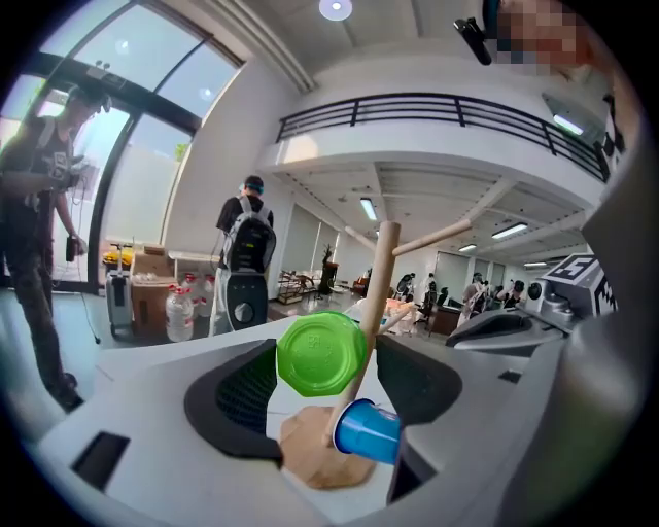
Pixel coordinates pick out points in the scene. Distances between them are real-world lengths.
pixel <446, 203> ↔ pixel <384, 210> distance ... 1.38 metres
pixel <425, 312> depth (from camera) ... 3.86 metres
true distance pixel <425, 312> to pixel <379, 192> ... 3.51 metres
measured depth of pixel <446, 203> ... 2.67 metres
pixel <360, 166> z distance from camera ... 2.29 metres
